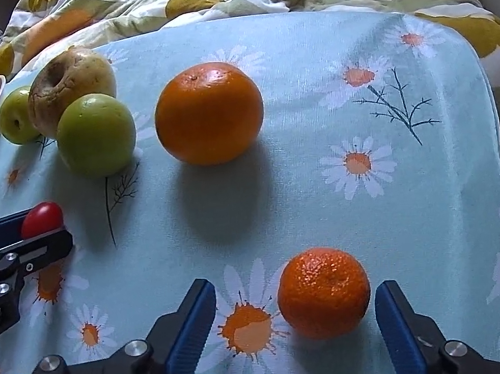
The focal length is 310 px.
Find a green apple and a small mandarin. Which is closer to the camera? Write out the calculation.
Green apple: pixel (96, 135), depth: about 14.5 cm
Small mandarin: pixel (324, 293), depth: about 10.8 cm
Compare the depths: 10.8 < 14.5
Closer to the camera: small mandarin
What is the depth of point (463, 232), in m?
0.14
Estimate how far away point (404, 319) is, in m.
0.09
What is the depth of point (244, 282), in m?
0.14
